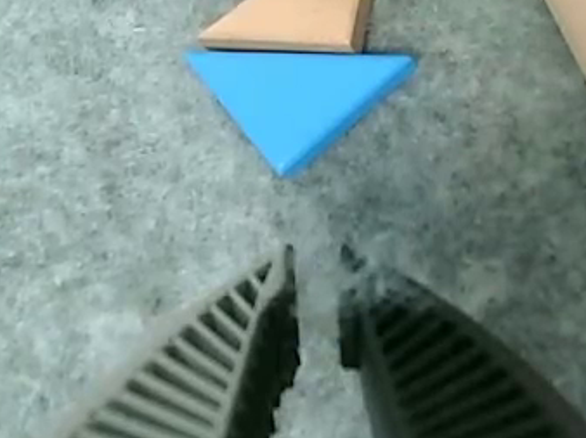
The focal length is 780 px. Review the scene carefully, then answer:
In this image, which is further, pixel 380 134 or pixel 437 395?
pixel 380 134

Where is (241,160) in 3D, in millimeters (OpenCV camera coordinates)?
(-11, -13, 168)

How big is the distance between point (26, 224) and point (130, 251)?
0.027 metres

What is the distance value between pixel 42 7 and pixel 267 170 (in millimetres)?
73

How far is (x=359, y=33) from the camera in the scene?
0.158m

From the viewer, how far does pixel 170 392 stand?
0.100 m

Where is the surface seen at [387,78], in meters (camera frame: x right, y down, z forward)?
(0.018, -0.028, 0.151)

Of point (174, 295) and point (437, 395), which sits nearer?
point (437, 395)

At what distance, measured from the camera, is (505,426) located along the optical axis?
91 millimetres

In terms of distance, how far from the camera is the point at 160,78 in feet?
0.585

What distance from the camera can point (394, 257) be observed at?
0.505ft

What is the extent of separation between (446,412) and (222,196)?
0.280ft

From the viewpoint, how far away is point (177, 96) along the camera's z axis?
0.578 feet

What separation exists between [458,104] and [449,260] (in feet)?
0.103

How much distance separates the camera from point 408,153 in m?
0.156

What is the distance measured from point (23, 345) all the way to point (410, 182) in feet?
0.298

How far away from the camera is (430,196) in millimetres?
153

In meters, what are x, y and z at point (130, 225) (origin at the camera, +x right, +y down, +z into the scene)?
(-0.035, 0.001, 0.175)

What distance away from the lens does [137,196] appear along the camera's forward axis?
0.176 m

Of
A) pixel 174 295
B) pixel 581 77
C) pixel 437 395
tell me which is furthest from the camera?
pixel 174 295

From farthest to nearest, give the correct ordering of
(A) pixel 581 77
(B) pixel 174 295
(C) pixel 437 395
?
1. (B) pixel 174 295
2. (A) pixel 581 77
3. (C) pixel 437 395

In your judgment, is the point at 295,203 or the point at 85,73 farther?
the point at 85,73
